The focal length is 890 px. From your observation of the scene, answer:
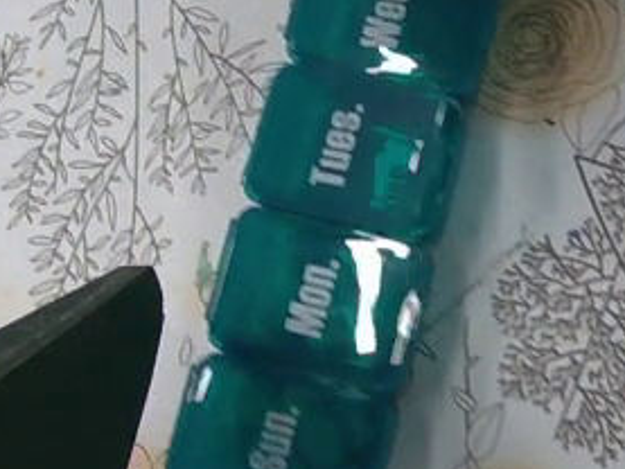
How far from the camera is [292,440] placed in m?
0.165

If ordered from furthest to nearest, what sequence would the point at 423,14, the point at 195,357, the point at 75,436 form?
the point at 195,357 → the point at 423,14 → the point at 75,436

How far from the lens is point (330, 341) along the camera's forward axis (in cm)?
16.4

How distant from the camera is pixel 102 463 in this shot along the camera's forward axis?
0.424ft

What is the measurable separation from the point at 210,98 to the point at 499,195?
0.071 meters

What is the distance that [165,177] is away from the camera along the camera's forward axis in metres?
0.207

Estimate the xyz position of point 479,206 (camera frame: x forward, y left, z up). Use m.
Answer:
(0.183, -0.035, 0.006)

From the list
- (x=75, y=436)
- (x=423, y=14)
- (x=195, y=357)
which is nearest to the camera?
(x=75, y=436)

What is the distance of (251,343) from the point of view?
0.169 m

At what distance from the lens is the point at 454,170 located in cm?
16.7

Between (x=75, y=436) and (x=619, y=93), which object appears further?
(x=619, y=93)

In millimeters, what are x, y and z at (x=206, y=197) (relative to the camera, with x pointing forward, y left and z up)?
(203, 23, 9)

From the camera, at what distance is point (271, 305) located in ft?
0.551

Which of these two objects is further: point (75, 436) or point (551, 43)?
point (551, 43)

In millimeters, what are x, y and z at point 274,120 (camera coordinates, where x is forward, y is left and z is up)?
(174, 7, 22)

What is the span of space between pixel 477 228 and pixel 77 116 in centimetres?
9.9

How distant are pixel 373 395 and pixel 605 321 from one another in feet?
0.163

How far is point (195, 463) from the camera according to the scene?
17.0 cm

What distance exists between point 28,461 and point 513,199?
0.110 m

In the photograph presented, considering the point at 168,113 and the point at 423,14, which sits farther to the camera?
the point at 168,113

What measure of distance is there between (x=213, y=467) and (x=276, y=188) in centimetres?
5.3

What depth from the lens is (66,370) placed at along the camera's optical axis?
11.6cm

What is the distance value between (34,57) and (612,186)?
0.141 meters
